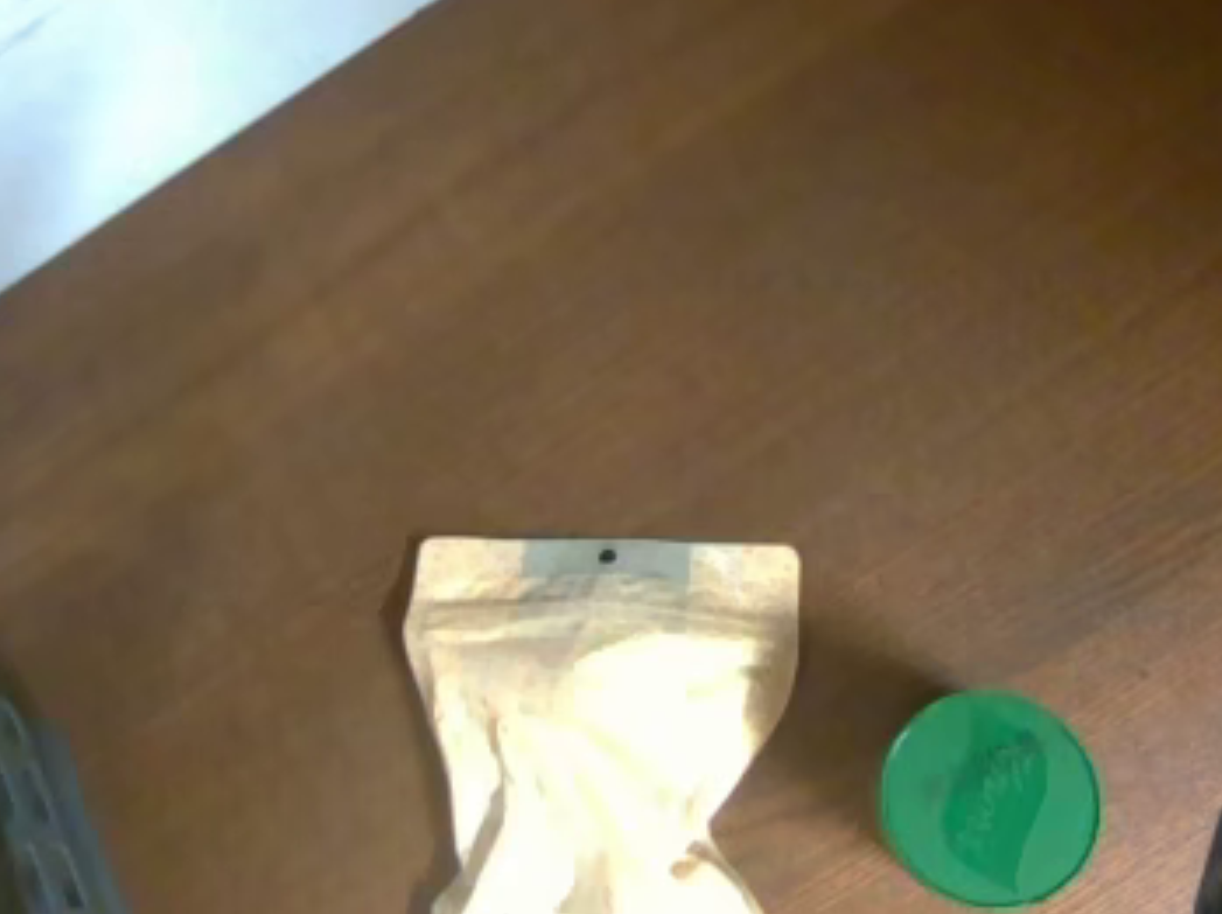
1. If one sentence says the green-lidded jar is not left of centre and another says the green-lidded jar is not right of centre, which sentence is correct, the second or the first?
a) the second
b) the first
b
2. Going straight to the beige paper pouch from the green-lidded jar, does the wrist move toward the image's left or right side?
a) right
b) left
b
